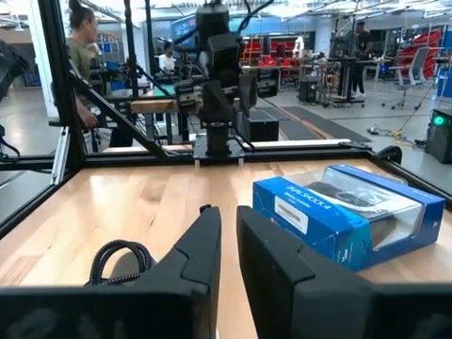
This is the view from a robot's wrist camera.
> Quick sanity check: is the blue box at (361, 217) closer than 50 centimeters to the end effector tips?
Yes.
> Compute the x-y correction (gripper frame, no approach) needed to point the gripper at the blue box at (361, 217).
Right: 18.0 centimeters / down: 12.7 centimeters.
